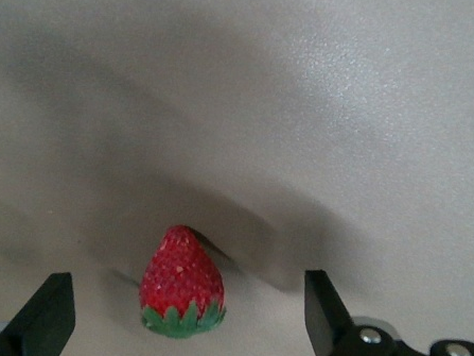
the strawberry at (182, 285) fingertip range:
3.1 centimetres.
